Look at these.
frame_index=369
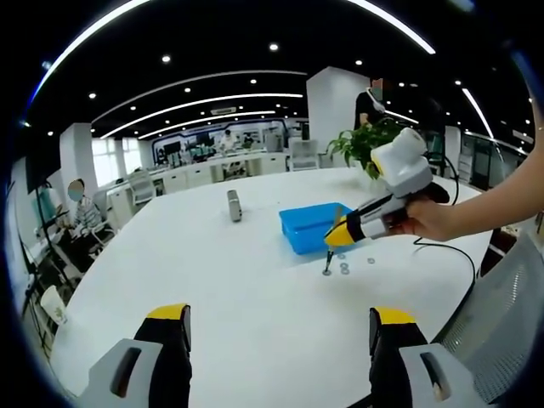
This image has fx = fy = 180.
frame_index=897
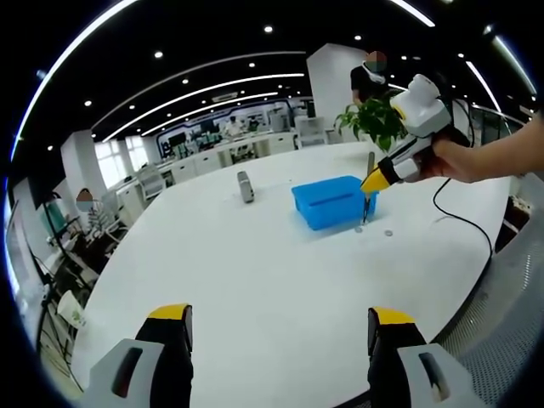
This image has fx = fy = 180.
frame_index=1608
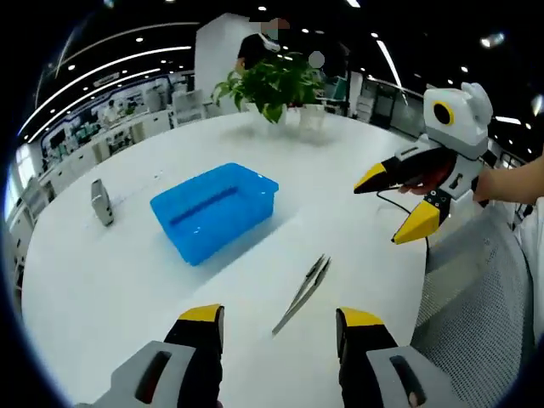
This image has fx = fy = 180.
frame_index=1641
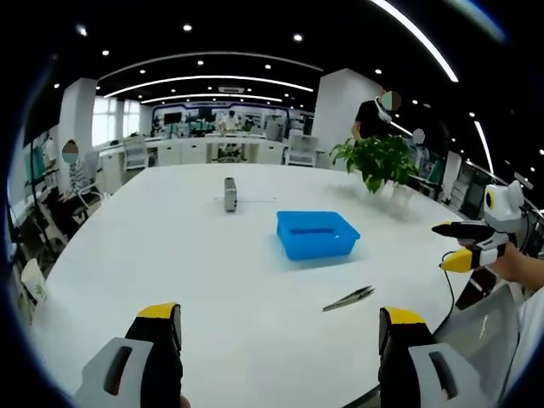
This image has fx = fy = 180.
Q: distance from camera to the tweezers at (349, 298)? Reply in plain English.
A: Looks like 28.0 centimeters.
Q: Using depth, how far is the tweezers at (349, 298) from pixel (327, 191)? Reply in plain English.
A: Roughly 58.5 centimeters in a straight line.
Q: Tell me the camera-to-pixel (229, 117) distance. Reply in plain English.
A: I'd estimate 449.4 centimeters.
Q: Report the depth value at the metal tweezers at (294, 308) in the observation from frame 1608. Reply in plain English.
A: Maybe 17.9 centimeters.
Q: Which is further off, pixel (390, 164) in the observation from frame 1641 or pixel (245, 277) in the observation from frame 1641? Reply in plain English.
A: Looks like pixel (390, 164) in the observation from frame 1641.
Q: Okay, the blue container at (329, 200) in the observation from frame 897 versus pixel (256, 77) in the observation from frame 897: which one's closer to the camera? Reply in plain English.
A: The closer one is the blue container at (329, 200) in the observation from frame 897.
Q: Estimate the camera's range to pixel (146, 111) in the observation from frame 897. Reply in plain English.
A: Estimated at 313.9 centimeters.
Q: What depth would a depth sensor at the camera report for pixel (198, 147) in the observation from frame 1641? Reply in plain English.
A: Maybe 222.6 centimeters.
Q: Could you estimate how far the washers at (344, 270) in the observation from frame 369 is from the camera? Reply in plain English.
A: 29.7 centimeters.
